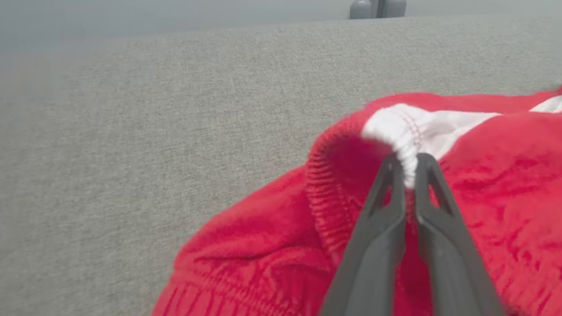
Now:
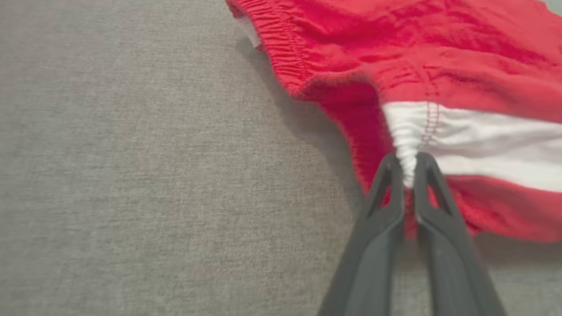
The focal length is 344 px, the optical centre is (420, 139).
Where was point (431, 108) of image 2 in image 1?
moved
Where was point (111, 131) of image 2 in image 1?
out of view
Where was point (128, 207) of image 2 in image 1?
out of view
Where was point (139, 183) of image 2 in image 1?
out of view
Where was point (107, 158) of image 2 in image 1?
out of view
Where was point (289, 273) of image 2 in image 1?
out of view
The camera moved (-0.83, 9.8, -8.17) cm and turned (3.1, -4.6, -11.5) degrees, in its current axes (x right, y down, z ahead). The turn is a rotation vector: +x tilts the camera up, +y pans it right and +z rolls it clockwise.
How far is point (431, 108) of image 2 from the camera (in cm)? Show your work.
In image 1: it moved, so can't triangulate
Estimated depth ≈ 11.5 cm
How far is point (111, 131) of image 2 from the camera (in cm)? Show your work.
In image 1: out of view, so can't triangulate
Estimated depth ≈ 15.4 cm
